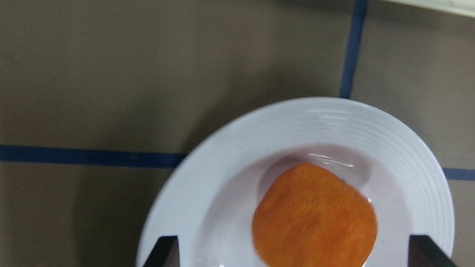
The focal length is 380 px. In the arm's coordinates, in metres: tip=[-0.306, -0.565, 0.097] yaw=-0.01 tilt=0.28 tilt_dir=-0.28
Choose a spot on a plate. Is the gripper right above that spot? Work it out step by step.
Plate: at (205, 205)
Going straight down, the gripper lands at: (247, 179)
Offset right in the image ≈ -0.028 m
Offset up in the image ≈ -0.011 m
Image right, in the arm's axes = (cos(yaw), sin(yaw)) = (cos(-0.01), sin(-0.01)) = (1.000, -0.010)
Image up, in the arm's axes = (-sin(yaw), cos(yaw)) = (0.010, 1.000)
Move = offset right · image right + offset up · image up = -0.028 · (1.000, -0.010) + (-0.011) · (0.010, 1.000) = (-0.028, -0.011) m
New position = tip + move = (-0.306, -0.565) + (-0.028, -0.011) = (-0.334, -0.576) m
Length of the move = √((-0.028)² + (-0.011)²) = 0.030 m
Lined up (within 0.02 m)? 0.030 ≥ 0.02, so no
